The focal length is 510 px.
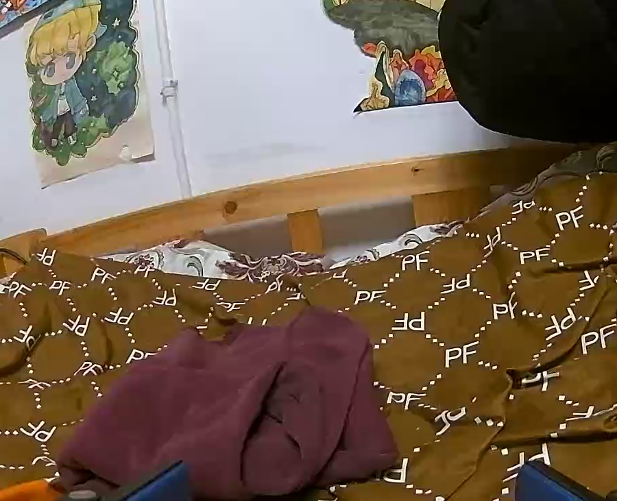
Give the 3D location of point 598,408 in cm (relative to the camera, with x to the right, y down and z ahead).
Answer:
(19.3, 9.9, 28.5)

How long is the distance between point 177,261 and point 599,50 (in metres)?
0.63

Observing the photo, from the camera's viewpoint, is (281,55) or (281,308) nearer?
(281,308)

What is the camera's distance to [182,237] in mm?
809

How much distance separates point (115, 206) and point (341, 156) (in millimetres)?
414

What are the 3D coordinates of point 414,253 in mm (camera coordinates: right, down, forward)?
(128, 3, 607)

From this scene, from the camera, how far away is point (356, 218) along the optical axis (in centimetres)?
78.2

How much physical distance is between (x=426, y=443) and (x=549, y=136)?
0.38 metres

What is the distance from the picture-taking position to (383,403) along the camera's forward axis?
0.42 metres

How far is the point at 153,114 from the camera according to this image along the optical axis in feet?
2.79

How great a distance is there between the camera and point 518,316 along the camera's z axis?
0.45m

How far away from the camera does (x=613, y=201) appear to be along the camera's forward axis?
0.47 meters

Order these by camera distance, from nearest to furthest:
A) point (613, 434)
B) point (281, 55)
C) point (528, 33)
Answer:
point (613, 434) < point (528, 33) < point (281, 55)

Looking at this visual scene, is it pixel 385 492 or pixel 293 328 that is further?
pixel 293 328

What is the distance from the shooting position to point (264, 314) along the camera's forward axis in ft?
1.95

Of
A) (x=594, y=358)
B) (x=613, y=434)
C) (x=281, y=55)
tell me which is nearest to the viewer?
(x=613, y=434)

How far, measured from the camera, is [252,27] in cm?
80.6

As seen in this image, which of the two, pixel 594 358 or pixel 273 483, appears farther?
pixel 594 358

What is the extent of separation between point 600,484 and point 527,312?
0.22 meters

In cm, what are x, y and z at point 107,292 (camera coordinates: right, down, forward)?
(-27.1, 4.8, 64.9)

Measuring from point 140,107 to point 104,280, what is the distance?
352 millimetres

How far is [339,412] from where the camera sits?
0.33m

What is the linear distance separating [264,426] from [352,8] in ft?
2.30
